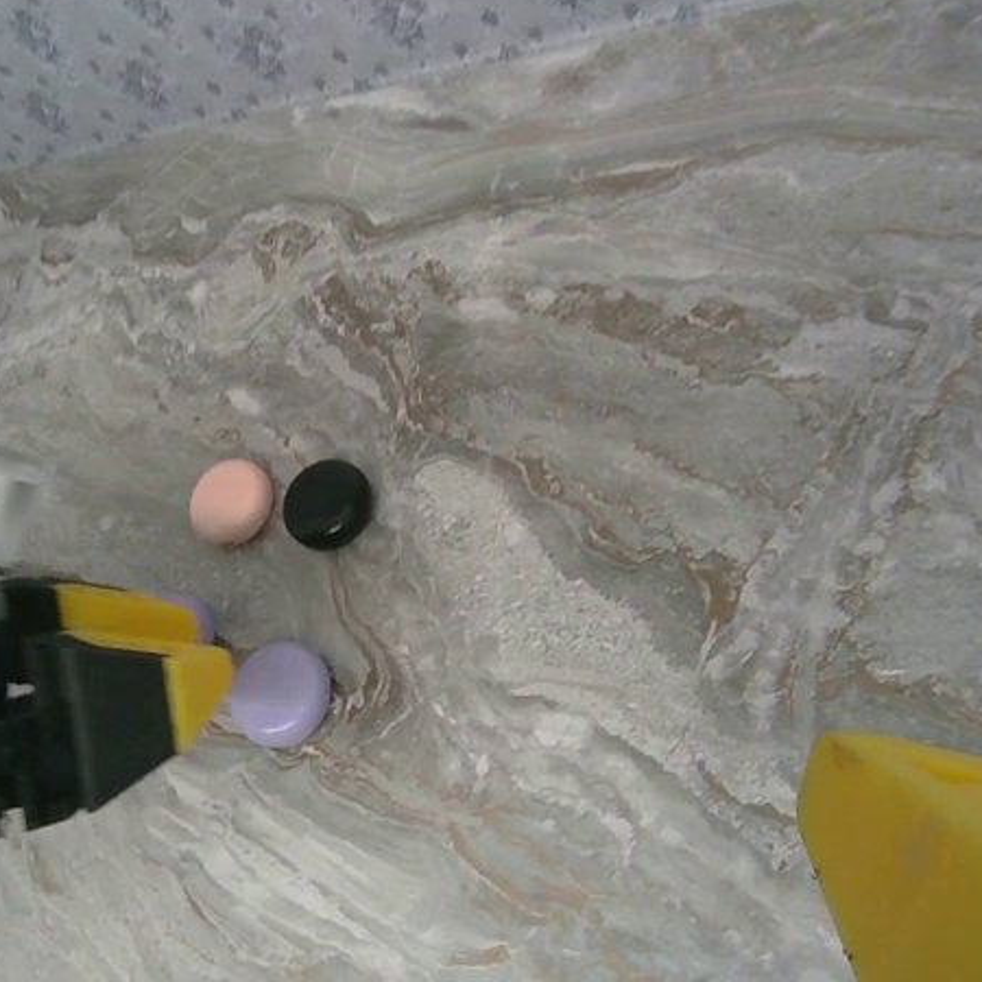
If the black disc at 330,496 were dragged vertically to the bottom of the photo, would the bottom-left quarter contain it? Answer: Yes
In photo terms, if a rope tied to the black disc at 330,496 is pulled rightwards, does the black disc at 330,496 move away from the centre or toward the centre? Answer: Toward the centre
